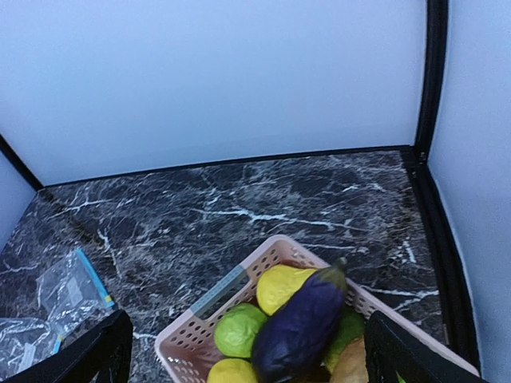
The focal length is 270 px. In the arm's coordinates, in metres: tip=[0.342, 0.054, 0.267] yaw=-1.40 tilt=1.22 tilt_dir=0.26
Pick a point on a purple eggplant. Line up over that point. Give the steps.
Purple eggplant: at (291, 342)
Going straight down, the gripper lands at: (294, 372)
Gap right in the picture ≈ 0.000 m
Gap up in the picture ≈ 0.027 m
Picture right, in the arm's axes = (cos(yaw), sin(yaw)) = (cos(-1.40), sin(-1.40)) = (0.170, -0.985)
Picture up, in the arm's axes = (-sin(yaw), cos(yaw)) = (0.985, 0.170)
Move = gap right · picture right + gap up · picture up = 0.000 · (0.170, -0.985) + 0.027 · (0.985, 0.170) = (0.027, 0.005) m
Target = tip + move = (0.342, 0.054) + (0.027, 0.005) = (0.369, 0.059) m
Length of the move = √(0.027² + 0.005²) = 0.027 m
Lined up already (within 0.02 m)? 0.027 ≥ 0.02, so no
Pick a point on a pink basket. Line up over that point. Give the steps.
Pink basket: at (187, 351)
Going straight down, the gripper lands at: (294, 372)
Gap right in the picture ≈ -0.142 m
Gap up in the picture ≈ 0.037 m
Picture right, in the arm's axes = (cos(yaw), sin(yaw)) = (cos(-1.40), sin(-1.40)) = (0.170, -0.985)
Picture up, in the arm's axes = (-sin(yaw), cos(yaw)) = (0.985, 0.170)
Move = gap right · picture right + gap up · picture up = -0.142 · (0.170, -0.985) + 0.037 · (0.985, 0.170) = (0.012, 0.146) m
Target = tip + move = (0.342, 0.054) + (0.012, 0.146) = (0.354, 0.200) m
Length of the move = √(0.012² + 0.146²) = 0.146 m
Lined up already (within 0.02 m)? 0.146 ≥ 0.02, so no
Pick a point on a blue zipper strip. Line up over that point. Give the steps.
Blue zipper strip: at (108, 302)
Going straight down, the gripper lands at: (294, 372)
Gap right in the picture ≈ -0.317 m
Gap up in the picture ≈ 0.117 m
Picture right, in the arm's axes = (cos(yaw), sin(yaw)) = (cos(-1.40), sin(-1.40)) = (0.170, -0.985)
Picture up, in the arm's axes = (-sin(yaw), cos(yaw)) = (0.985, 0.170)
Move = gap right · picture right + gap up · picture up = -0.317 · (0.170, -0.985) + 0.117 · (0.985, 0.170) = (0.061, 0.332) m
Target = tip + move = (0.342, 0.054) + (0.061, 0.332) = (0.403, 0.386) m
Length of the move = √(0.061² + 0.332²) = 0.338 m
Lined up already (within 0.02 m)? 0.338 ≥ 0.02, so no
